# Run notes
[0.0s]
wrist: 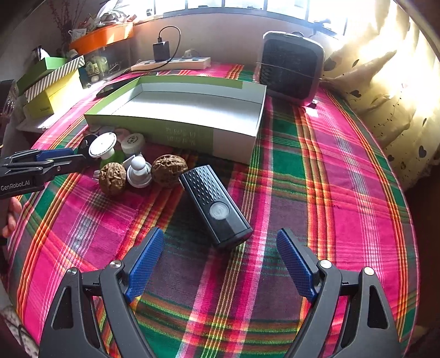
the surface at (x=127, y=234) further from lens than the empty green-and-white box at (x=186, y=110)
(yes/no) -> No.
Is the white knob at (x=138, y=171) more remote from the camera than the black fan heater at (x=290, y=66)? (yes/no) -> No.
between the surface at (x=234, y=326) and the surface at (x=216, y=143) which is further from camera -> surface at (x=216, y=143)
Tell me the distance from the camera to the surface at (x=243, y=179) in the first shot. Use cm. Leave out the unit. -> 15.5
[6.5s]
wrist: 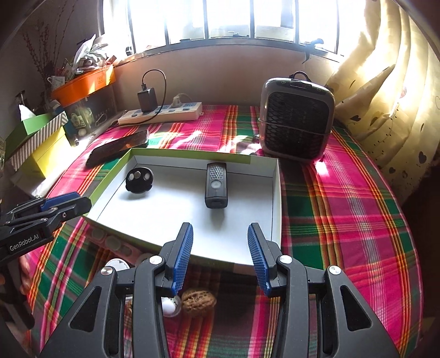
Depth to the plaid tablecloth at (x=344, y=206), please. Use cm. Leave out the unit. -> 19.8
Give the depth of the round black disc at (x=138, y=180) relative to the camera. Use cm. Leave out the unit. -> 23.0
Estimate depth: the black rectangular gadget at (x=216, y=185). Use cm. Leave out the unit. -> 20.6
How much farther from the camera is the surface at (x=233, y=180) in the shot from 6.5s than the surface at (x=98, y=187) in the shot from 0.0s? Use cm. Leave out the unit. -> 9.8
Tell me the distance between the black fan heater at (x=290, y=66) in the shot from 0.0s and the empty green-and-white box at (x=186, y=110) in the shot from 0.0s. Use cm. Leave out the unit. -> 18.9
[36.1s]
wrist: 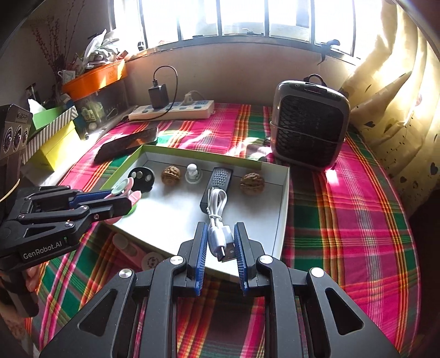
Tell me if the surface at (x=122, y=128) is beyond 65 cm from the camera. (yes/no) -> No.
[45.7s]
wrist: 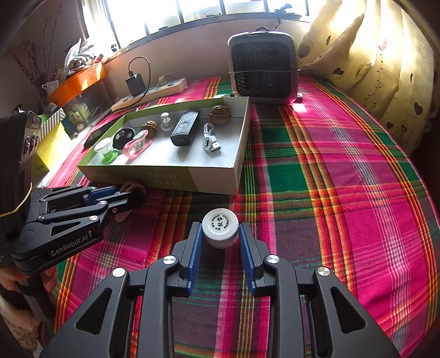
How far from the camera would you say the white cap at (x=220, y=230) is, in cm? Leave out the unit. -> 11.6
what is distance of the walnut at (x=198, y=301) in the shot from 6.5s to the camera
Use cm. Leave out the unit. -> 11.3
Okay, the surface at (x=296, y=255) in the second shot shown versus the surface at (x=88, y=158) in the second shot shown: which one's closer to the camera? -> surface at (x=296, y=255) in the second shot shown
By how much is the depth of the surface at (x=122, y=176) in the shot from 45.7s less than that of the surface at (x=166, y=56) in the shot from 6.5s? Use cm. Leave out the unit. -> 25.1
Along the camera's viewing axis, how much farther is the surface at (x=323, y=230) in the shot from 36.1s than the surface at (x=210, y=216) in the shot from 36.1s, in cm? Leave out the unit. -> 5.2
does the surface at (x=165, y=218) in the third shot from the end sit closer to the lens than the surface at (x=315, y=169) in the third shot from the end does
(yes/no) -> Yes.
